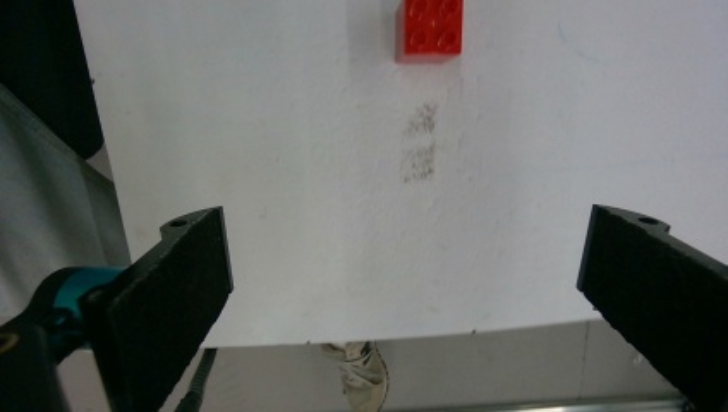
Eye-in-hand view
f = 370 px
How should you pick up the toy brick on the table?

Center the open gripper over it, lower down, and close the jaws gently on two opposite sides.

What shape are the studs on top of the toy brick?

The studs are round.

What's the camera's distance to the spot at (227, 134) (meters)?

About 0.247m

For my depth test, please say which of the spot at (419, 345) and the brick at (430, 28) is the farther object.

The spot at (419, 345)

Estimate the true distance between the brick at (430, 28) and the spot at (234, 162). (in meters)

About 0.149m

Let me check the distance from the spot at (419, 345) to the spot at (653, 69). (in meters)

About 0.838m

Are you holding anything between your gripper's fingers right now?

No, nothing is being held.

